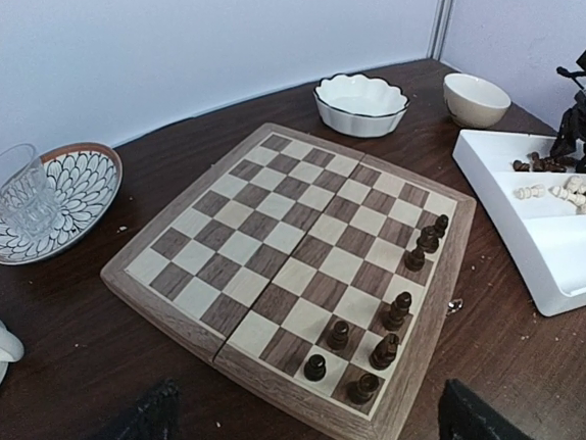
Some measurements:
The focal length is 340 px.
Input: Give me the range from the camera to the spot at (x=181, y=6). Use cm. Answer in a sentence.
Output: The range from the camera to the spot at (x=181, y=6) is 41.4cm.
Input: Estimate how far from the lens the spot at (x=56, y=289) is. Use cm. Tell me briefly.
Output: Measured from the camera, the spot at (x=56, y=289) is 29.9cm away.
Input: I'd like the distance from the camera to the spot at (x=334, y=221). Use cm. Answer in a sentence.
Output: The image puts the spot at (x=334, y=221) at a depth of 32.9cm.
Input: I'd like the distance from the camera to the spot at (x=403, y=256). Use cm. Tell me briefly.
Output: The depth of the spot at (x=403, y=256) is 30.1cm.
